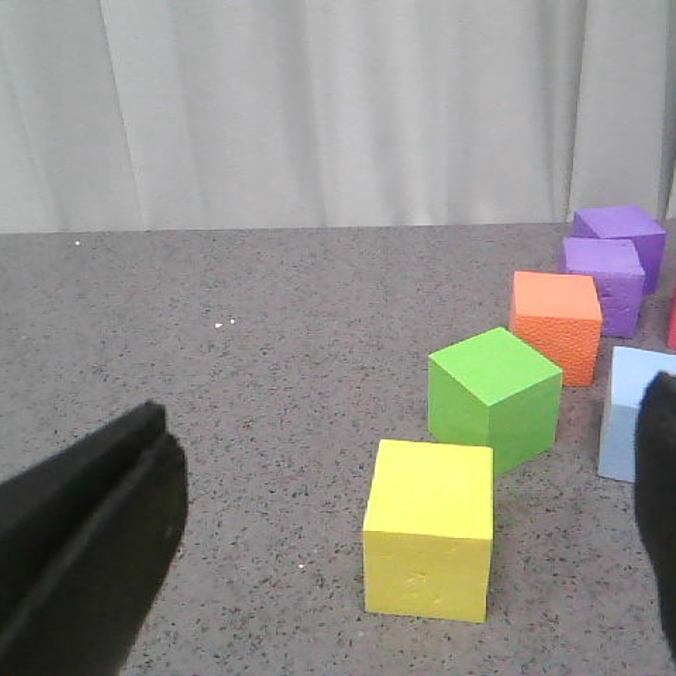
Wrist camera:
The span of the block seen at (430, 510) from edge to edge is 5.9 cm.
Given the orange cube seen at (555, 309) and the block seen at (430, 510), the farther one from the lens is the orange cube.
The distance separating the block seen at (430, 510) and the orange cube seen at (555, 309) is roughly 20.4 cm.
